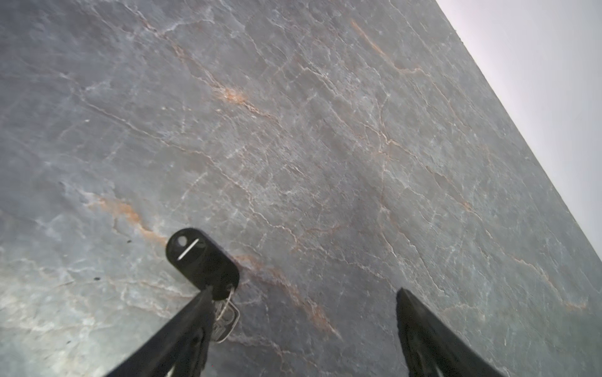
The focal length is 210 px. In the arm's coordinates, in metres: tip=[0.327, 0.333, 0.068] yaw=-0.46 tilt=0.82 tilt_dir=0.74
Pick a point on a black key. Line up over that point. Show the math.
Black key: at (201, 261)
Going straight down, the gripper lands at: (271, 283)
Error right in the image ≈ -0.045 m
Error up in the image ≈ 0.014 m
Image right, in the arm's axes = (cos(yaw), sin(yaw)) = (cos(-0.46), sin(-0.46)) = (0.896, -0.444)
Image up, in the arm's axes = (-sin(yaw), cos(yaw)) = (0.444, 0.896)
Move = error right × image right + error up × image up = -0.045 × (0.896, -0.444) + 0.014 × (0.444, 0.896) = (-0.034, 0.033) m
New position = tip + move = (0.327, 0.333) + (-0.034, 0.033) = (0.293, 0.366) m
Distance to move = √((-0.034)² + 0.033²) = 0.047 m
Lined up before moving (within 0.02 m)? 0.047 ≥ 0.02, so no
